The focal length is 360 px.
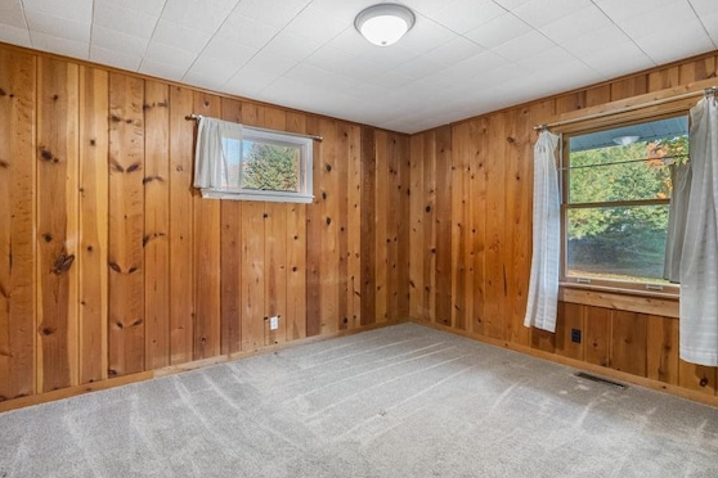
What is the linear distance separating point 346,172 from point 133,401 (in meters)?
2.80

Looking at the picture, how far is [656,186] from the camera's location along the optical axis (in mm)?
2756

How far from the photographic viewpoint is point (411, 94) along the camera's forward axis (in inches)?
125

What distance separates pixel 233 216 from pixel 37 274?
140cm

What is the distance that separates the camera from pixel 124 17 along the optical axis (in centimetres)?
192

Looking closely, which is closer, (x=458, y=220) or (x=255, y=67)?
(x=255, y=67)

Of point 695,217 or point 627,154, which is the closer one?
point 695,217

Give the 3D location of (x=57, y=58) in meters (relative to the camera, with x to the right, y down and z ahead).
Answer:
(-2.07, -1.24, 2.33)

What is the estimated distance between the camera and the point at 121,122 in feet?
8.55

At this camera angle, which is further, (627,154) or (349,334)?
(349,334)

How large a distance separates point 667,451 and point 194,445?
2.50 metres

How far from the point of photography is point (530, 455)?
6.29 feet

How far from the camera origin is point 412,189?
180 inches

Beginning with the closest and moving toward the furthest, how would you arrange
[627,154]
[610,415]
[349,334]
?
[610,415] < [627,154] < [349,334]

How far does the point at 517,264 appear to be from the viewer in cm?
353

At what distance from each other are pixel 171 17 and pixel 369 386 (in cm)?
270

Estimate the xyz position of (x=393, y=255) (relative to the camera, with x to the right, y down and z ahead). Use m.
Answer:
(0.41, 0.19, 4.49)

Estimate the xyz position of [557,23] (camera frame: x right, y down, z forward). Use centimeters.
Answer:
(114, -125, 208)

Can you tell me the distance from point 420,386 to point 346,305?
1.48m

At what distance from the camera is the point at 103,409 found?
2.28m

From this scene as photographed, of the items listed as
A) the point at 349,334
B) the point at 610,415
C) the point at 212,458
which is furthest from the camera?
the point at 349,334

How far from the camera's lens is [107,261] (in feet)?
8.44

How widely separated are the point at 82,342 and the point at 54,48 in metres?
2.01
